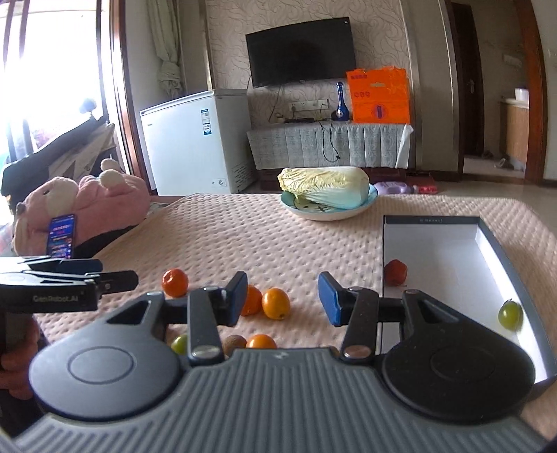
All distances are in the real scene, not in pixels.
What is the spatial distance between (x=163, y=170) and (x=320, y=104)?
58.21 inches

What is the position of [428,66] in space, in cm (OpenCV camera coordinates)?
(116.1, -118.0, 156.3)

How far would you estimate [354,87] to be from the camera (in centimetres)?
153.3

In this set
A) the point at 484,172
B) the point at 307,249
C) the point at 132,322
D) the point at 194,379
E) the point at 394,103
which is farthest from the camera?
the point at 484,172

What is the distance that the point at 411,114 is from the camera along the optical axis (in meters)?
1.781

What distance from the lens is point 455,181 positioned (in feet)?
6.115

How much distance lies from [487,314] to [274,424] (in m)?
0.301

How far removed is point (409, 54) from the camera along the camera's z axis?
158.5 cm

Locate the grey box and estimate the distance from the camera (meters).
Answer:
(390, 220), 0.386 meters

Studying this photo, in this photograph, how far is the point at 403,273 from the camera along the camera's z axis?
0.923ft

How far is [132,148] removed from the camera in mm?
2106

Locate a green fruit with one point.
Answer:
[510,314]

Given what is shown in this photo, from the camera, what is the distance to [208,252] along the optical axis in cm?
43.4

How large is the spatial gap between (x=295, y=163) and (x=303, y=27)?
1.185 meters

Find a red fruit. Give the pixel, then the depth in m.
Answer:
(395,272), 0.283 m

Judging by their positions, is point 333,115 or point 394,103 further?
point 333,115

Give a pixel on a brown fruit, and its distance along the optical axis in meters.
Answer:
(234, 342), 0.226 meters

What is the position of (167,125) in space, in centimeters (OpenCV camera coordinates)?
(-93.8, -72.3, 188.1)

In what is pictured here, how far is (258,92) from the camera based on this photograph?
218.3 cm

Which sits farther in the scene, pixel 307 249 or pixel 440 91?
pixel 440 91

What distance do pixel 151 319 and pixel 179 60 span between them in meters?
2.910
